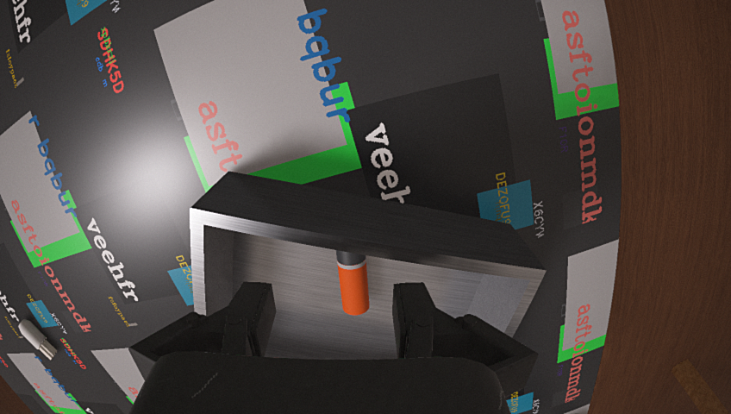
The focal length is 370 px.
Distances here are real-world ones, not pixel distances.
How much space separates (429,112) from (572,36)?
8.3cm

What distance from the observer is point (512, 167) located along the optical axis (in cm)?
17.2

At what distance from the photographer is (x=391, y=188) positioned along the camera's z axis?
0.176m

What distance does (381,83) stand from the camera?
0.156 metres

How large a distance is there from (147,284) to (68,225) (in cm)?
6.8

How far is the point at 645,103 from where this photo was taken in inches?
36.92

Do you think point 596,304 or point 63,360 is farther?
point 63,360

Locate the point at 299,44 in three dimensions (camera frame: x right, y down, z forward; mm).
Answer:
(-29, -71, 149)

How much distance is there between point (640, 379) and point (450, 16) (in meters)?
2.301

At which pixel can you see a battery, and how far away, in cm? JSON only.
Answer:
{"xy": [353, 282], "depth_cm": 17.6}

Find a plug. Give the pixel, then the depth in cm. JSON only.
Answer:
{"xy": [36, 338], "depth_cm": 21.5}

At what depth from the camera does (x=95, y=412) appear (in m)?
0.270

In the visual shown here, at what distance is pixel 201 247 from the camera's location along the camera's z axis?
0.136 metres

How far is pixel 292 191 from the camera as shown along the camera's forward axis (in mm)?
164

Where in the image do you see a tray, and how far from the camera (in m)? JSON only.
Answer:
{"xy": [353, 230], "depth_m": 0.141}

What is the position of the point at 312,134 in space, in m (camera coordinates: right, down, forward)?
(-0.024, -0.033, 0.165)

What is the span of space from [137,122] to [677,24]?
4.814 feet

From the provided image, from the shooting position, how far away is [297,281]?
0.193 metres

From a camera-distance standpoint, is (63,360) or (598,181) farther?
(63,360)
